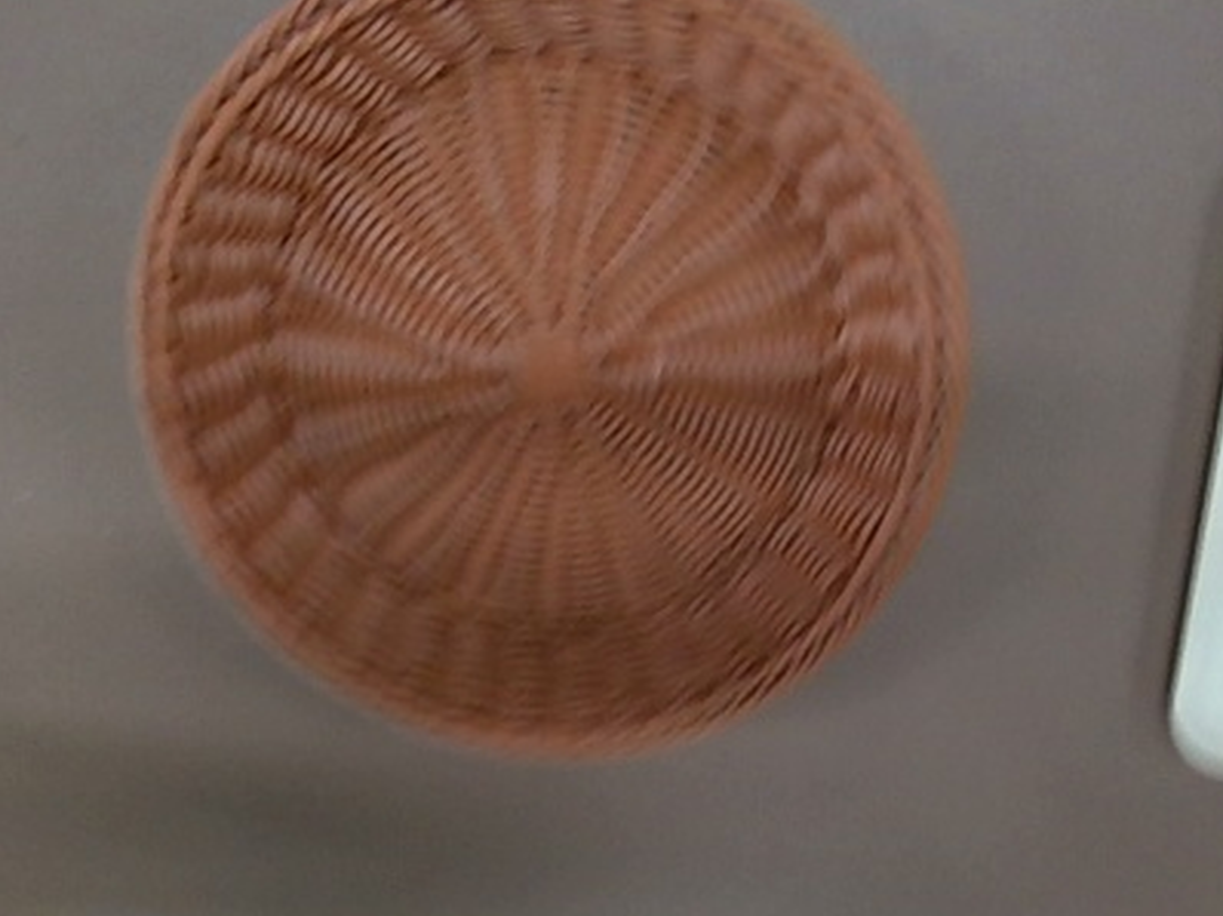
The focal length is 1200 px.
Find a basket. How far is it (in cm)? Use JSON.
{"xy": [554, 308], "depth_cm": 45.2}
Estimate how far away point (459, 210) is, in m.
0.439
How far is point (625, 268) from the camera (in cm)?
44.6
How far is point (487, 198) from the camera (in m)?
0.437
